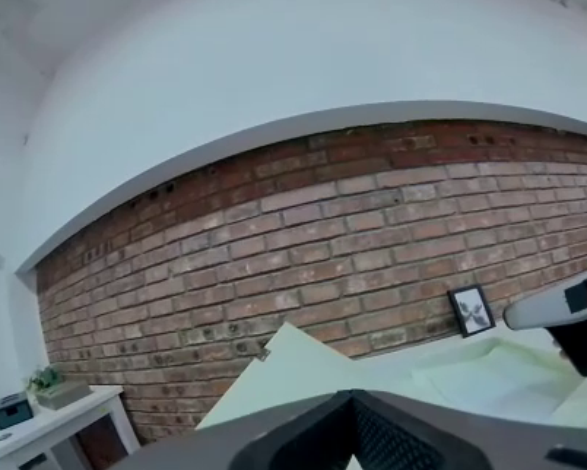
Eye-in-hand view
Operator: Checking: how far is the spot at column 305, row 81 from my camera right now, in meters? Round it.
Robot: It's roughly 0.59 m from the lens.
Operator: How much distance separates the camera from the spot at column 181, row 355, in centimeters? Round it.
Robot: 66 cm from the camera.
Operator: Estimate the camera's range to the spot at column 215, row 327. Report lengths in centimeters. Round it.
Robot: Estimated at 65 cm.
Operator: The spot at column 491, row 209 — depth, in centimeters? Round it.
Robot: Roughly 54 cm from the viewpoint.
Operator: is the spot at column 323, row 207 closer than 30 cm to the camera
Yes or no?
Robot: No.
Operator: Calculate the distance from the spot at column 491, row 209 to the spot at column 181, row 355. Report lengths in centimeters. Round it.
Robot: They're about 114 cm apart.
